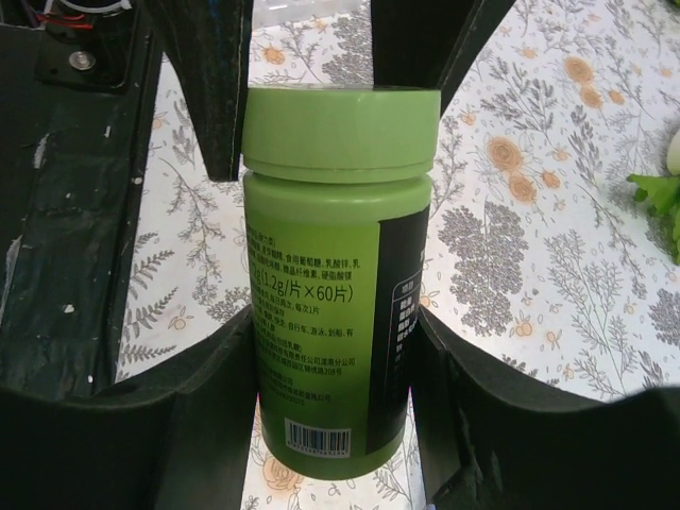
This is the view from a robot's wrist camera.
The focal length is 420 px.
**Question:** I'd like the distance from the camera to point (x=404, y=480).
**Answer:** about 298 millimeters

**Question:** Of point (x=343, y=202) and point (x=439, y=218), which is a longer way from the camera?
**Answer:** point (x=439, y=218)

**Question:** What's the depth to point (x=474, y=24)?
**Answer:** about 98 millimeters

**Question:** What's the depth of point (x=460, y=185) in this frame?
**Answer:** about 398 millimeters

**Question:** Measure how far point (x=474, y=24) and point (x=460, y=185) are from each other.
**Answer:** about 311 millimeters

